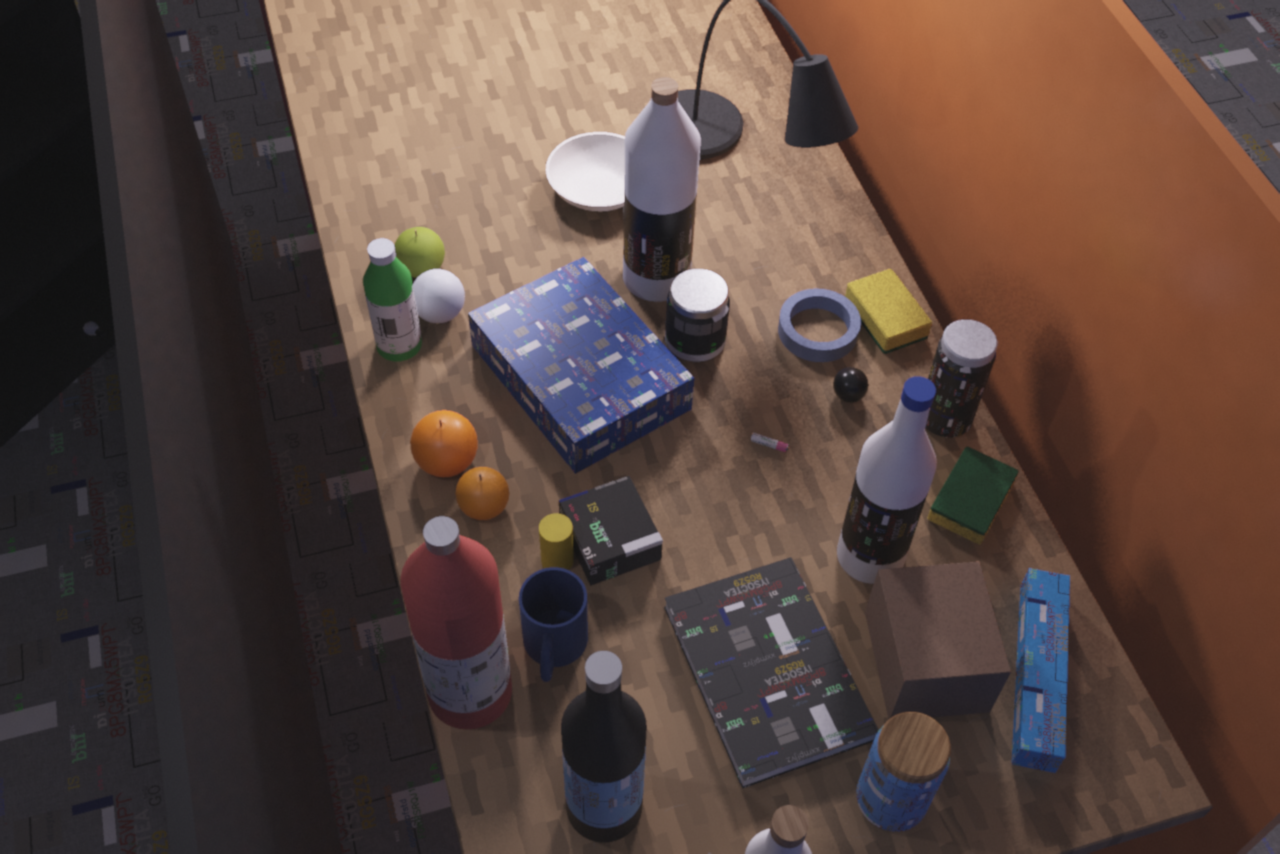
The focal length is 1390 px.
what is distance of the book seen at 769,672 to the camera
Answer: 1.44 m
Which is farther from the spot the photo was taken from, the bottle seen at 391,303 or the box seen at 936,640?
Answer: The bottle
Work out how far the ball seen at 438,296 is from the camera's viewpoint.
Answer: 1.69 m
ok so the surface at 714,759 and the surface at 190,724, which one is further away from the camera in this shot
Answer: The surface at 714,759
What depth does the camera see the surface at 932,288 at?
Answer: 1.99 m
